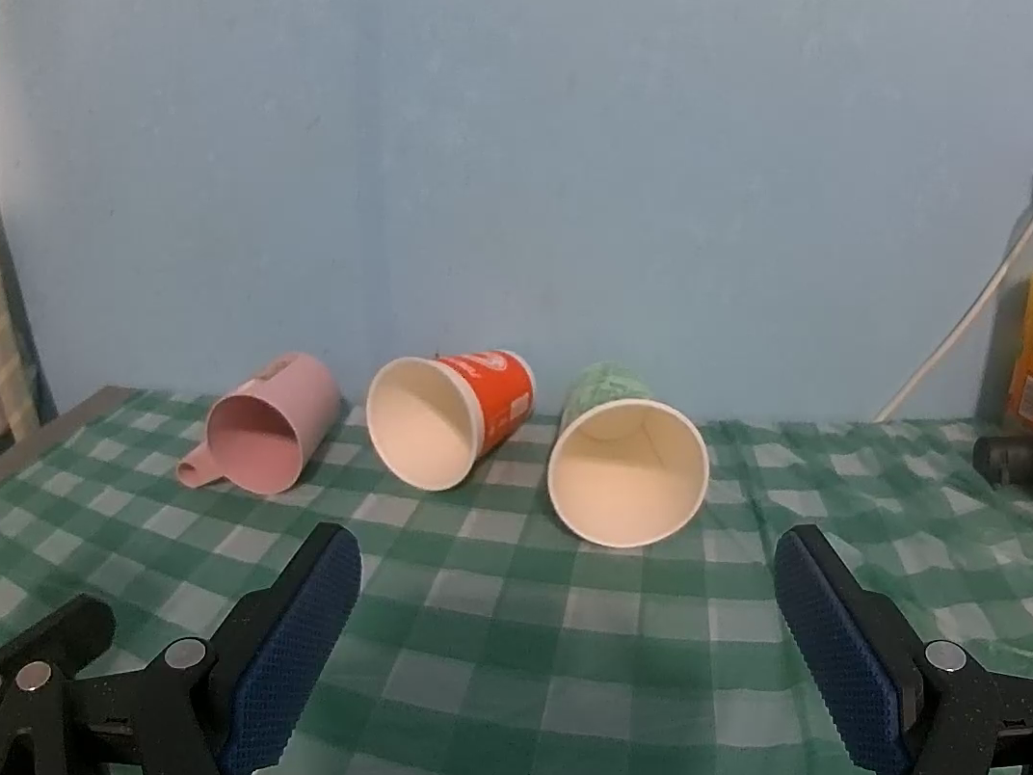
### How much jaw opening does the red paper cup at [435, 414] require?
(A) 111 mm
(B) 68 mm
A

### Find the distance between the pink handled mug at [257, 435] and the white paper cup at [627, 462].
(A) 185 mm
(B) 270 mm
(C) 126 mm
B

